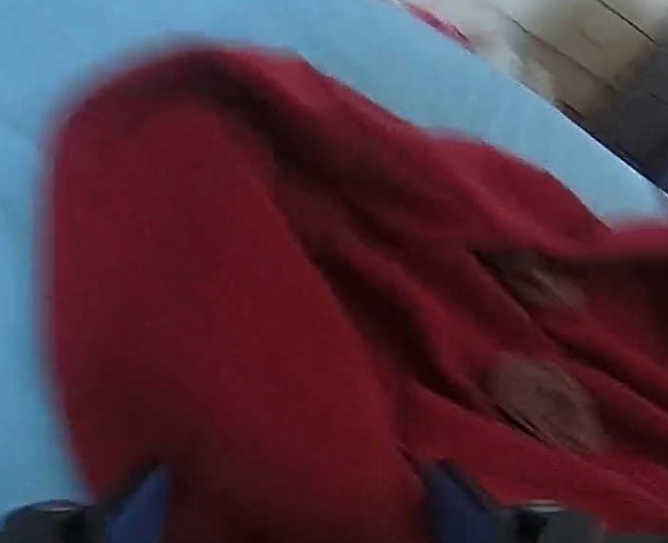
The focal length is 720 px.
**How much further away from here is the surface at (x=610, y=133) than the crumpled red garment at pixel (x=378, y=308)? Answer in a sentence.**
Depth difference is 112.3 centimeters.

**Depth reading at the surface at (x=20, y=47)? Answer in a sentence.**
The camera is 27.7 centimeters from the surface at (x=20, y=47).

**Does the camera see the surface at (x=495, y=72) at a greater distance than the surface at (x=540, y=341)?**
Yes

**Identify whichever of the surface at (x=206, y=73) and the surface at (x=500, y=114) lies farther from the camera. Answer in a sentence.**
My answer is the surface at (x=500, y=114).

